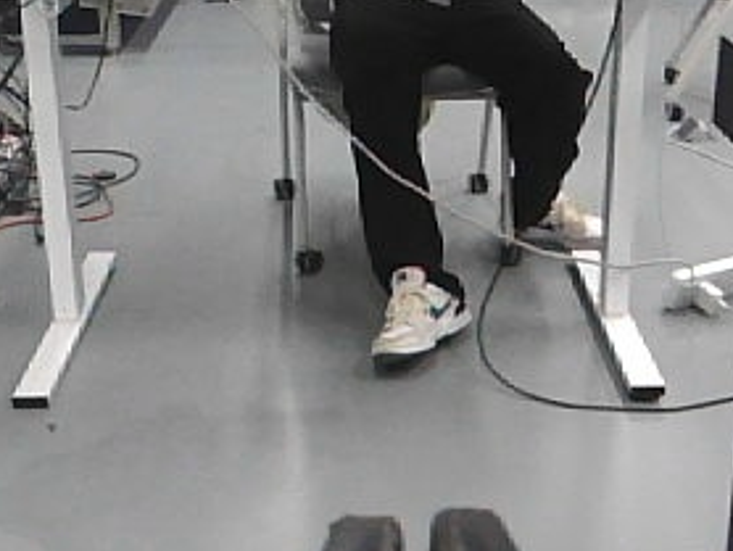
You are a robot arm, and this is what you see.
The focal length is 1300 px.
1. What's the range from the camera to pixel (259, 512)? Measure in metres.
1.90
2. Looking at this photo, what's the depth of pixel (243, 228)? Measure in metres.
3.07
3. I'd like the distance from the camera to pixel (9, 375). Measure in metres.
2.35
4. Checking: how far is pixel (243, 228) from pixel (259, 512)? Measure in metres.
1.26
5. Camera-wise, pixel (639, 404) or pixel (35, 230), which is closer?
pixel (639, 404)
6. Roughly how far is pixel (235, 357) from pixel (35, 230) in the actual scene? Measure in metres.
0.91
